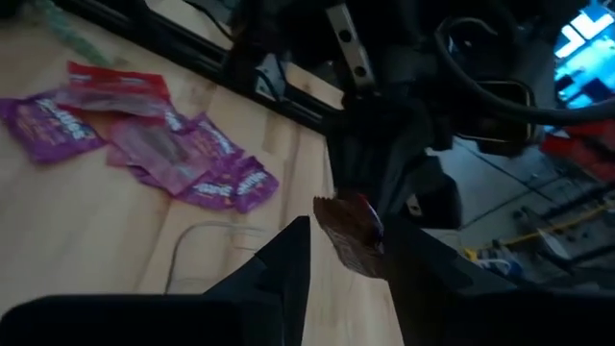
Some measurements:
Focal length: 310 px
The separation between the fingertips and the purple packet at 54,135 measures 34.9 cm.
